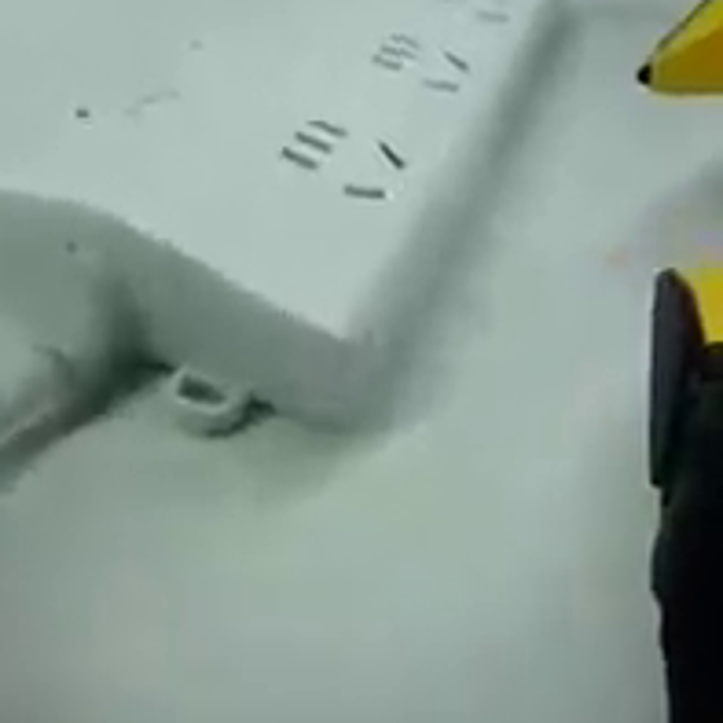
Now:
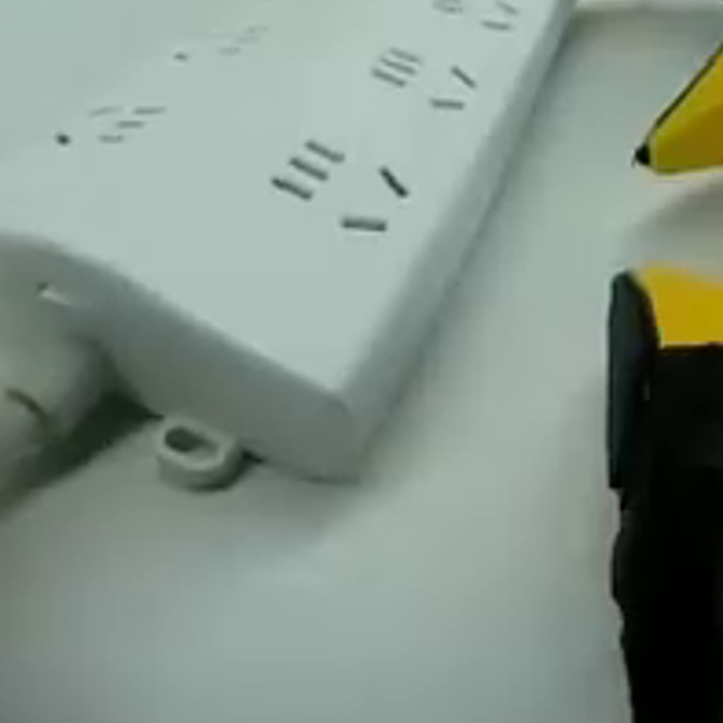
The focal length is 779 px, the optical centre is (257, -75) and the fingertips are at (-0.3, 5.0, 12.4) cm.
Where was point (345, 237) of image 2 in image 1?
[348, 203]
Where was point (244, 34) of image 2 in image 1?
[252, 22]
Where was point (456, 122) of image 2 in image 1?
[452, 102]
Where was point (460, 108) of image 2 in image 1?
[455, 89]
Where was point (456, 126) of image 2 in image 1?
[452, 106]
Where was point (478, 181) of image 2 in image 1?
[474, 154]
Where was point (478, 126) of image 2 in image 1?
[473, 106]
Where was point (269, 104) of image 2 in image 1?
[276, 85]
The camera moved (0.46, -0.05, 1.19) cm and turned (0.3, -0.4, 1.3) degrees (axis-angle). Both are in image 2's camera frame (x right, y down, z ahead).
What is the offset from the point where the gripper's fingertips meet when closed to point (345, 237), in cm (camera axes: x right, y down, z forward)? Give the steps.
Match in image 1: (348, 203)
Lens distortion: too large to triangulate
Depth ≈ 11.1 cm
Right of the camera ≈ 1.3 cm
Down from the camera ≈ 4.7 cm
From the fingertips = (right, down, depth) - fingertips = (1.3, 4.7, 11.1) - (-0.3, 5.0, 12.4) = (1.6, -0.3, -1.3) cm
Would closing now pinch that exact spot? yes
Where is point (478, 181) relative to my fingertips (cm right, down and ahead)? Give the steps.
Match in image 1: (474, 154)
Lens distortion: too large to triangulate
Depth ≈ 13.2 cm
Right of the camera ≈ 4.0 cm
Down from the camera ≈ 4.6 cm
From the fingertips = (right, down, depth) - fingertips = (4.0, 4.6, 13.2) - (-0.3, 5.0, 12.4) = (4.3, -0.4, 0.8) cm
Would closing now pinch that exact spot? maybe
